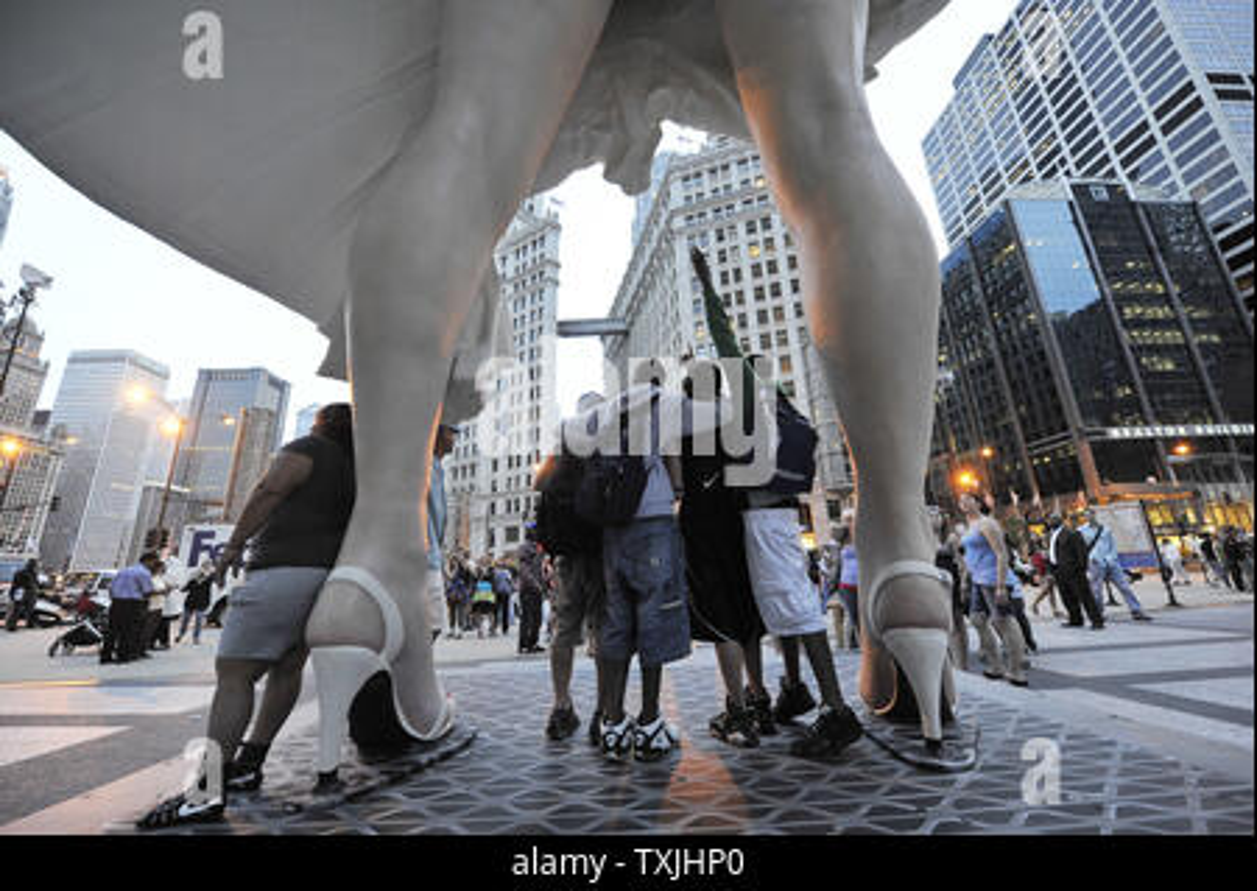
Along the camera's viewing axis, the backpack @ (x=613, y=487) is 3.38 m out.
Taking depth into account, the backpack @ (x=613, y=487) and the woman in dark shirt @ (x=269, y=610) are 1.56 m apart.
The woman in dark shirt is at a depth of 2.50 m.
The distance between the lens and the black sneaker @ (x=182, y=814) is 1.97 m.
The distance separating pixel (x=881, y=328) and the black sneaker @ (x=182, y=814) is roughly 2.44 m.
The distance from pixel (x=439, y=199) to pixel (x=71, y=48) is 1.41 m.
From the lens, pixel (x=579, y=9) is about 2.11 m away.
